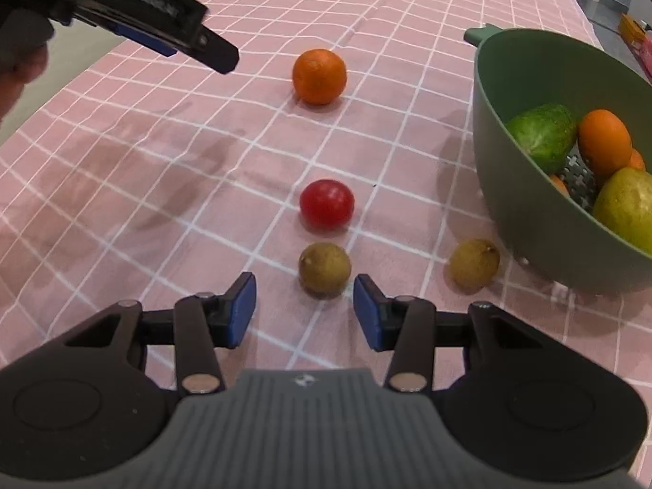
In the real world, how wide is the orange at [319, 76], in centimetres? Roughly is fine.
4
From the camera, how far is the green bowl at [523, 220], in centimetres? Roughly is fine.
14
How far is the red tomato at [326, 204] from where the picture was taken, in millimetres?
187
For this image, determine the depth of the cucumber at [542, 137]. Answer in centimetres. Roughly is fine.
13
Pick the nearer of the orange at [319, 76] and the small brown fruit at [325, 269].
small brown fruit
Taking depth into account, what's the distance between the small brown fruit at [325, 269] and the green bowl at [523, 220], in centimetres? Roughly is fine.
10
